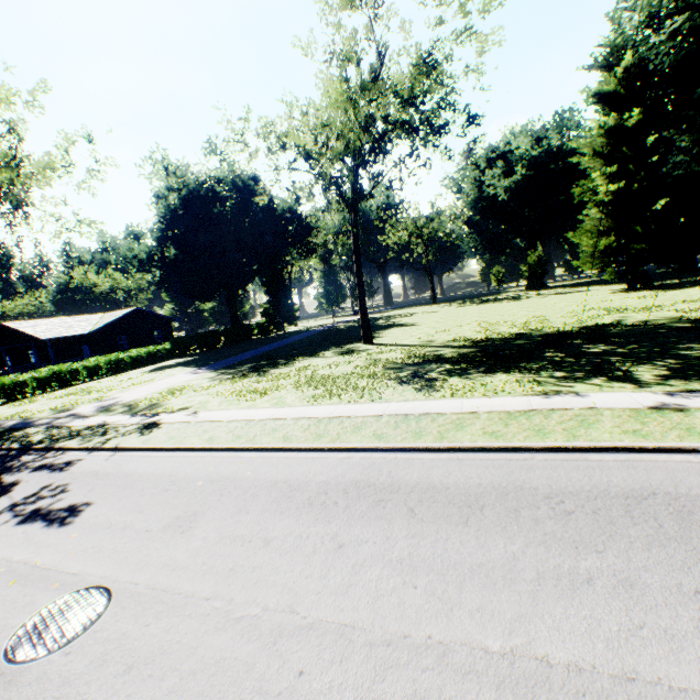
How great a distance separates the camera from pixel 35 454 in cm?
1250

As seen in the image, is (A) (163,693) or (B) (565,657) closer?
(B) (565,657)

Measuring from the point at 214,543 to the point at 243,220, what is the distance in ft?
146

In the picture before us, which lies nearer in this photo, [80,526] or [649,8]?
[80,526]

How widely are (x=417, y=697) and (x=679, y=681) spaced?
2.22 metres

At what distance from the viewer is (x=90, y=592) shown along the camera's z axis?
5169 mm

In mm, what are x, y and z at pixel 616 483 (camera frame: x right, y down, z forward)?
(4355, 2179, 5768)

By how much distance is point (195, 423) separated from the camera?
12.7 meters

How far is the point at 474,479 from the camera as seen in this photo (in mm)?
6539

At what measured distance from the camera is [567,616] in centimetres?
371

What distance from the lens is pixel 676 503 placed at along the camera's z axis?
16.7 feet

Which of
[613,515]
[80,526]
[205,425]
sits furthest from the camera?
[205,425]

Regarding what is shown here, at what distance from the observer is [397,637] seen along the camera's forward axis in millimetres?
3775

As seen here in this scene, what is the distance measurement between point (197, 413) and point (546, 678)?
13.5 meters

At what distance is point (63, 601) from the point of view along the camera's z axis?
16.7 ft

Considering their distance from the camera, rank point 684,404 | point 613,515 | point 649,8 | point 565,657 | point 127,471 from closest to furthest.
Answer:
point 565,657 → point 613,515 → point 684,404 → point 127,471 → point 649,8

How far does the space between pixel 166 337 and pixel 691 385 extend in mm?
50960

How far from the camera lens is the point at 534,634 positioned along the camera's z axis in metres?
3.59

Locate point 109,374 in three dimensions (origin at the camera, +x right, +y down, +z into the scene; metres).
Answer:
(-23.81, 2.43, 34.81)

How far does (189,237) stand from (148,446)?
34488mm

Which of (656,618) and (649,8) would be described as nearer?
(656,618)

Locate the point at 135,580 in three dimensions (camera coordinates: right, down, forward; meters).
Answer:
(-3.20, 3.45, 5.27)

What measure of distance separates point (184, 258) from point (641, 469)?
4679 cm
